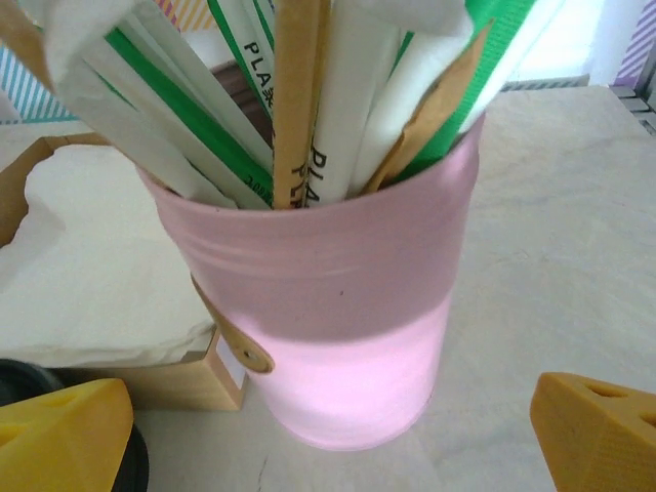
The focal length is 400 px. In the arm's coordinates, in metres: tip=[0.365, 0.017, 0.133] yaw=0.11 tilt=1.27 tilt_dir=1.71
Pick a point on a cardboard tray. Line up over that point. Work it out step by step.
Cardboard tray: pixel (199, 383)
Going straight down, the gripper lands: below the image
Offset right in the image ≈ -0.070 m
Offset up in the image ≈ 0.052 m
Image right, in the arm's axes = (cos(yaw), sin(yaw)) = (cos(0.11), sin(0.11)) = (0.994, 0.110)
Image up, in the arm's axes = (-sin(yaw), cos(yaw)) = (-0.110, 0.994)
Move = offset right × image right + offset up × image up = -0.070 × (0.994, 0.110) + 0.052 × (-0.110, 0.994) = (-0.075, 0.044) m
New position = tip + move = (0.365, 0.017) + (-0.075, 0.044) = (0.290, 0.061) m
Length of the move = √((-0.075)² + 0.044²) = 0.087 m
Lined up before moving (within 0.02 m)? 0.087 ≥ 0.02, so no
